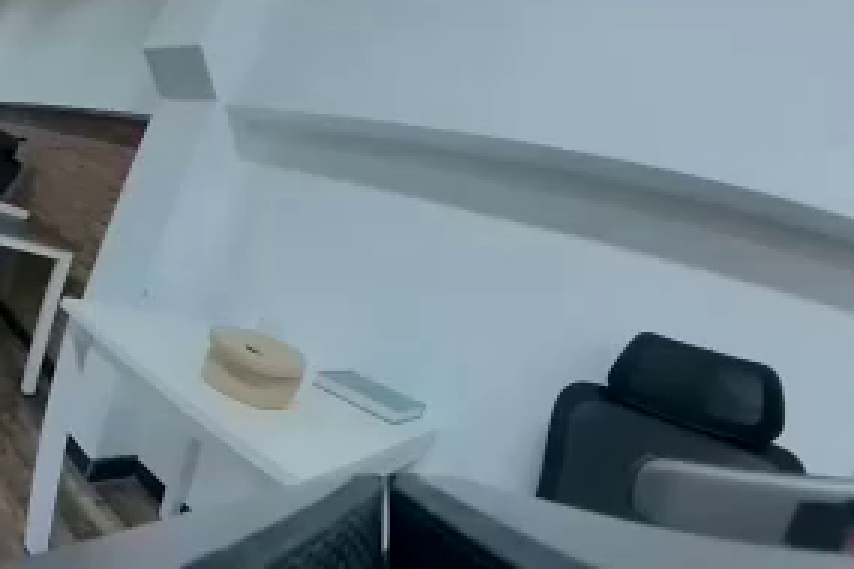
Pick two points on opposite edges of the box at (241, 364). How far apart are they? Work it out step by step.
Physical size ≈ 19.0 cm
Edge pixels: (206, 353), (300, 384)
Apparent size = √((300 - 206)² + (384 - 353)²) = 99 px
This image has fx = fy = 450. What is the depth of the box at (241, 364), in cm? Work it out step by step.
Distance from the camera = focal length · physical size / apparent size = 450 · 19.0 / 99 = 86.4 cm
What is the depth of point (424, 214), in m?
1.242
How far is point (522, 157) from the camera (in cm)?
107.7
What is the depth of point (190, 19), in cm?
148.9
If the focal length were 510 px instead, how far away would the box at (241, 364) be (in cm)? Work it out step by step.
Distance from the camera = focal length · physical size / apparent size = 510 · 19.0 / 99 = 97.9 cm
